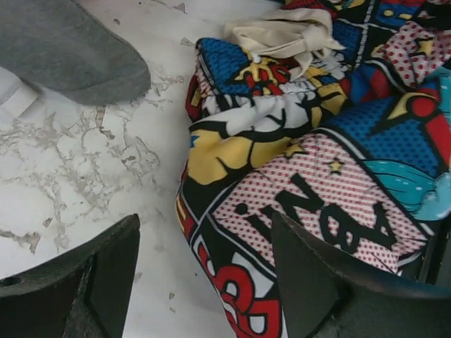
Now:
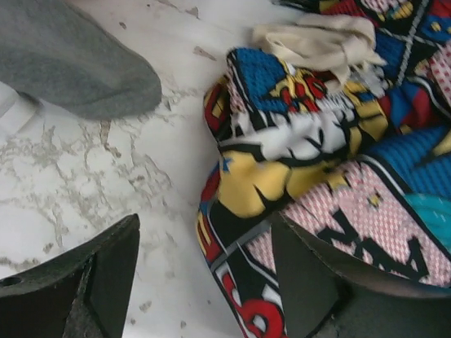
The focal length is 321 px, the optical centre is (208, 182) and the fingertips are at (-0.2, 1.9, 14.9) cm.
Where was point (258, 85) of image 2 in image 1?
[222, 71]
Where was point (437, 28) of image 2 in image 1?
[390, 15]
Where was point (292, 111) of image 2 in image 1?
[257, 94]
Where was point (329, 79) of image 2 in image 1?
[294, 66]
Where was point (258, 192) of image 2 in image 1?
[222, 163]
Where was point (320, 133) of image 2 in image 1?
[283, 112]
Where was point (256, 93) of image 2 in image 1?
[221, 78]
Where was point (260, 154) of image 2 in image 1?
[225, 131]
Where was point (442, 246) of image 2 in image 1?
[407, 212]
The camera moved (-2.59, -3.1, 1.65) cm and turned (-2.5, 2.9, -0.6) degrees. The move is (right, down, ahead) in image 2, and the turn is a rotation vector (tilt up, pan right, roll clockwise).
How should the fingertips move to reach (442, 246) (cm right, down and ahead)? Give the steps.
Match in image 1: (407, 212)
Lens distortion: small
With the camera's turn undone = (407, 212) rotated by (2.5, -2.9, 0.6) degrees = (384, 199)
Disparity in x = 384 − 442 = -58 px
Pixels from centre = 384 − 208 = 176 px
Depth = (focal length × move right − pixels from centre × move ahead) / disparity = (321 × (-2.59) − 176 × 1.65) / (-58) = (-831.39 − 290.4) / (-58) = -1121.79 / (-58) = 19.3 cm
Right of the camera ≈ 14.3 cm
Down from the camera ≈ 3.9 cm
From the fingertips = (right, down, depth) − fingertips = (14.3, 3.9, 19.3) − (-0.2, 1.9, 14.9) = (14.5, 2.0, 4.4) cm
Would the fingertips close on that exact spot? no
